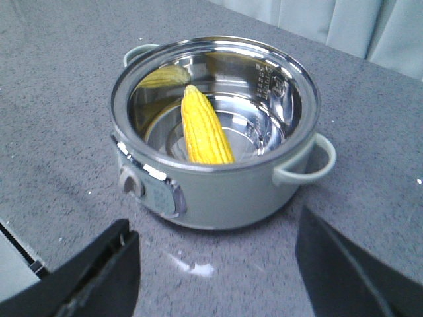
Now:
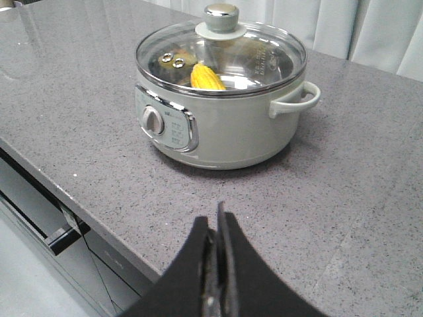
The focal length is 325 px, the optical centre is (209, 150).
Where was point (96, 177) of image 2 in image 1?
[72, 234]
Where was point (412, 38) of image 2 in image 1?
out of view
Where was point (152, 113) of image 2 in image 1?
[129, 178]
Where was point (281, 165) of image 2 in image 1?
[284, 216]
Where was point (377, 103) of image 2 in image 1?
[398, 124]
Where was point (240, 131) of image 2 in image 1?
[236, 200]
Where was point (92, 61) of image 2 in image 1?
[70, 62]
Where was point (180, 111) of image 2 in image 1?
[163, 181]
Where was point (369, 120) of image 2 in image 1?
[388, 150]
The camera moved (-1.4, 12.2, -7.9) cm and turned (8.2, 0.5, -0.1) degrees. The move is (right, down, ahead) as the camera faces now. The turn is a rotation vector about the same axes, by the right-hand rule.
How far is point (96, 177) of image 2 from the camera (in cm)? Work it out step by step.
In image 1: (72, 234)
Lens distortion: small
With the camera's turn undone = (72, 234) rotated by (-8.2, -0.5, 0.1) degrees = (62, 286)
Disparity in y = 286 − 177 = 109 px
Pixels from centre = 286 − 150 = 136 px
Depth = (focal length × move down − pixels from centre × move ahead) ÷ disparity = (325 × 12.2 − 136 × (-7.9)) ÷ 109 = (3965 − (-1074.4)) ÷ 109 = 5039.4 ÷ 109 = 46.2 cm
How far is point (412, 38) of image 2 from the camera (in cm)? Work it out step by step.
In image 1: out of view, so can't triangulate
Depth ≈ 64.1 cm
